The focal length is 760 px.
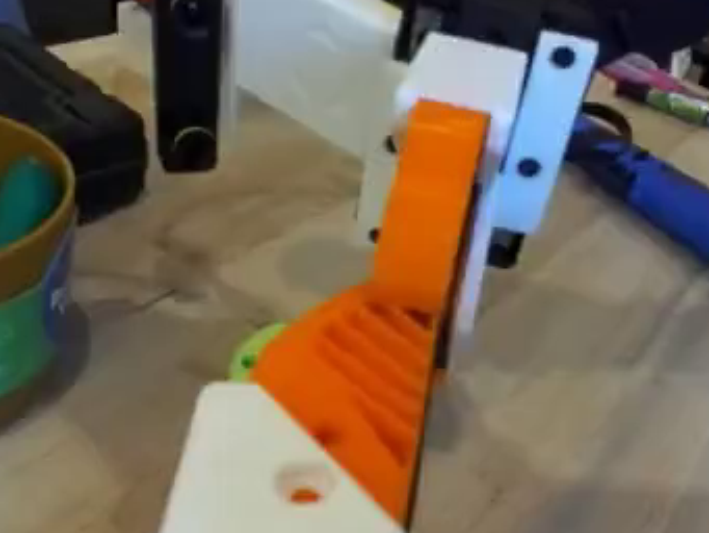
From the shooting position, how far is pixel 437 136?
0.572 feet

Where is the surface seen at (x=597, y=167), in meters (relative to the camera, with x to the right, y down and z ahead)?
(0.201, -0.082, 0.618)

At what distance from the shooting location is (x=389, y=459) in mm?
113

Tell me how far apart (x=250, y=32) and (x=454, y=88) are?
0.139m

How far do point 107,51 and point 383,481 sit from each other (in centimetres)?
64.6

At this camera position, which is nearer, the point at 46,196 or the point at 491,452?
the point at 46,196

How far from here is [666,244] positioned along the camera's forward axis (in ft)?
1.870

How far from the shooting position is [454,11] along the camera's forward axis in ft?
0.796

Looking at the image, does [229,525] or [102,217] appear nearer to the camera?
[229,525]

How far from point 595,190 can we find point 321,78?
393mm

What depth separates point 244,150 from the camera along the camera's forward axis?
57.7cm

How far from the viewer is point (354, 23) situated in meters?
0.277

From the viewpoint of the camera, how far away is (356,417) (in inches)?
4.77

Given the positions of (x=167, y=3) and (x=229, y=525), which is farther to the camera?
(x=167, y=3)

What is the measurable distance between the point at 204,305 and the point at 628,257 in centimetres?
31.0

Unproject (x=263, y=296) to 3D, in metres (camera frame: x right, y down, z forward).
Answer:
(-0.052, 0.018, 0.441)

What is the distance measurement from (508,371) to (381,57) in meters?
0.213

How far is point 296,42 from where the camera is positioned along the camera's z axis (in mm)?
300

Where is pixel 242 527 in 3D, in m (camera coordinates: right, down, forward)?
(-0.014, 0.033, 0.095)

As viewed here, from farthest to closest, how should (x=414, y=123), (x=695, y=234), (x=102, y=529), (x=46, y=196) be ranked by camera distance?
(x=695, y=234), (x=46, y=196), (x=102, y=529), (x=414, y=123)

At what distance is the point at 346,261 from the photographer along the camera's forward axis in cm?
48.3

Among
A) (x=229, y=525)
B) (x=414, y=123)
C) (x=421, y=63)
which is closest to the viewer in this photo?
(x=229, y=525)

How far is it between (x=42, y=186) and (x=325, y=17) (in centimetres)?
14.2
